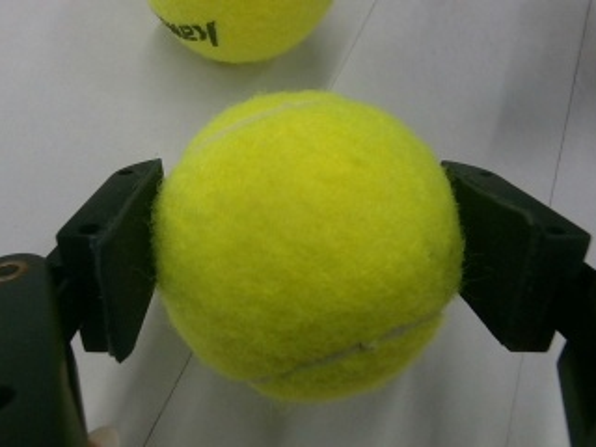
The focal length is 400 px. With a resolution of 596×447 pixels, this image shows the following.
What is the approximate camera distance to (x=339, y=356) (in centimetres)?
6.3

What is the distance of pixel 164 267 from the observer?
0.221 ft

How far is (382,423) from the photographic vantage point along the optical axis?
0.112 m

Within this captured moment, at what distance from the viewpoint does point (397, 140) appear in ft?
0.218

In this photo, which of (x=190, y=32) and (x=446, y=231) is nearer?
(x=446, y=231)

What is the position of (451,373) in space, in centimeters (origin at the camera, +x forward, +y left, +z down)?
(12.1, -4.5, 4.4)

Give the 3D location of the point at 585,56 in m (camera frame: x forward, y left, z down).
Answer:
(0.191, -0.131, -0.076)

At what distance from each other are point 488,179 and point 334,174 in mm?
48

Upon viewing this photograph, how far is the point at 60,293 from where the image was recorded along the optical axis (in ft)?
0.218

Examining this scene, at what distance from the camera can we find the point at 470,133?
0.527 ft

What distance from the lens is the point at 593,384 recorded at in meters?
0.067

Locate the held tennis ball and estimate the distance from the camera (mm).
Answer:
(308, 244), 58 mm

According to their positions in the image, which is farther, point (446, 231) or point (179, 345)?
point (179, 345)

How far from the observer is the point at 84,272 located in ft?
0.221

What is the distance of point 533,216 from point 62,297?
8.5 centimetres

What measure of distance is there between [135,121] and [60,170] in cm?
2.8

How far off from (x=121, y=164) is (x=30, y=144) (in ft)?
0.094

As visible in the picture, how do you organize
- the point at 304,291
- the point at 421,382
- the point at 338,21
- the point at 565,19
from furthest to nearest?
the point at 565,19
the point at 338,21
the point at 421,382
the point at 304,291
